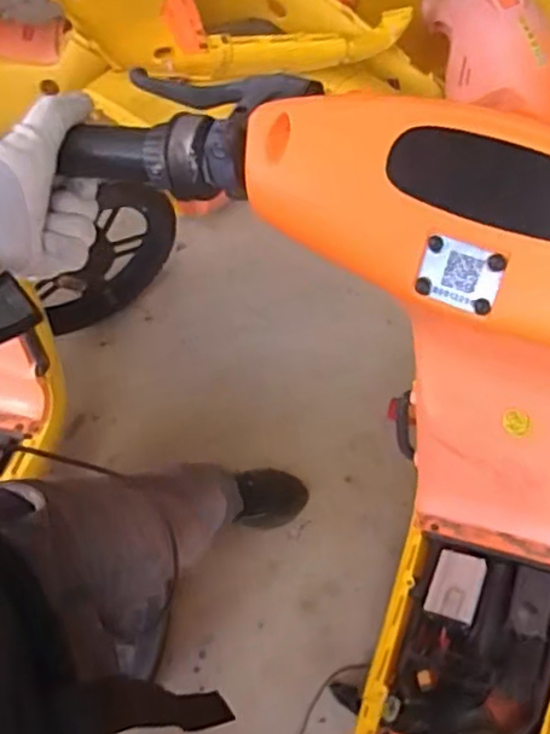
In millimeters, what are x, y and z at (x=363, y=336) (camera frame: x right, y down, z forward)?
(192, -64, 1525)

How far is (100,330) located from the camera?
159.5 centimetres

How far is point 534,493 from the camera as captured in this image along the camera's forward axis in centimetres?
98.7

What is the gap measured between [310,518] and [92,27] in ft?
3.787

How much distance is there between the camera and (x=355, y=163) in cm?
41.1

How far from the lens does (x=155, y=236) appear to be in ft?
4.683

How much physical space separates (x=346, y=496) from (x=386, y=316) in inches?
16.13

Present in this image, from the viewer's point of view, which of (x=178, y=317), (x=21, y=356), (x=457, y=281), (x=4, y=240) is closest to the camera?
(x=457, y=281)

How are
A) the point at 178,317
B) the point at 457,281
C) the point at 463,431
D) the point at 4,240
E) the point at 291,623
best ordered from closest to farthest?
the point at 457,281 < the point at 4,240 < the point at 463,431 < the point at 291,623 < the point at 178,317

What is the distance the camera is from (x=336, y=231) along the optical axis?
429 mm

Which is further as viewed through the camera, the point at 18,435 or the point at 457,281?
the point at 18,435

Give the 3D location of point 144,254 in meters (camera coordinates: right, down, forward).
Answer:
(-0.260, -0.227, 1.496)

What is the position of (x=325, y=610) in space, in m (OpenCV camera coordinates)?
(0.095, 0.446, 1.297)

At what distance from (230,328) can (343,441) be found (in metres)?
0.359

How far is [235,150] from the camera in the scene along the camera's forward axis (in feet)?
1.489

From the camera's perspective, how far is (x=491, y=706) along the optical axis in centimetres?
97.8

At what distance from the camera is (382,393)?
1.458 m

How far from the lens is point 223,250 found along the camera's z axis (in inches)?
64.86

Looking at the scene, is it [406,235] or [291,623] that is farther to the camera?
[291,623]

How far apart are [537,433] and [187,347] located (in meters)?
0.836

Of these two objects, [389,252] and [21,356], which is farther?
[21,356]

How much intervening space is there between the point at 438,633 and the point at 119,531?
61.6cm

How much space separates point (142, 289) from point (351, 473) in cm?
58.4
